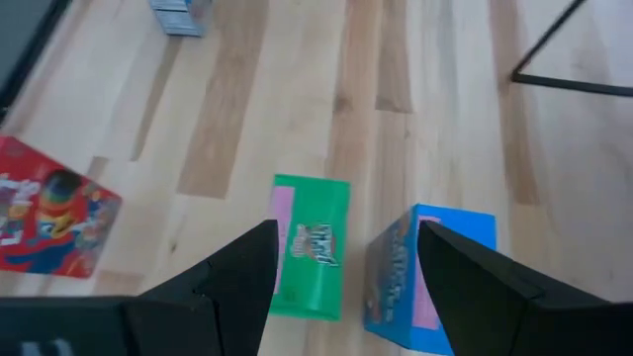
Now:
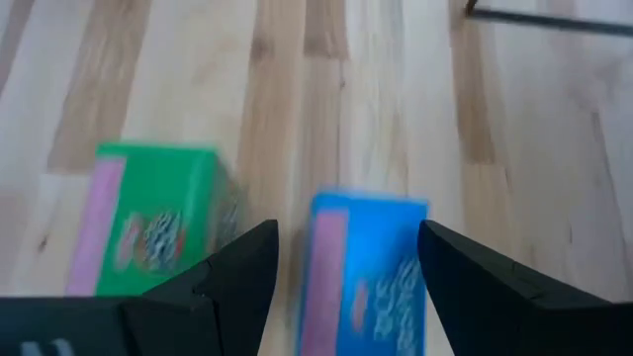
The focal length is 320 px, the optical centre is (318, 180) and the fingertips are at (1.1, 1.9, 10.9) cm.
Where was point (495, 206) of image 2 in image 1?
[540, 241]
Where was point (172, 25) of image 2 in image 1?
[272, 84]
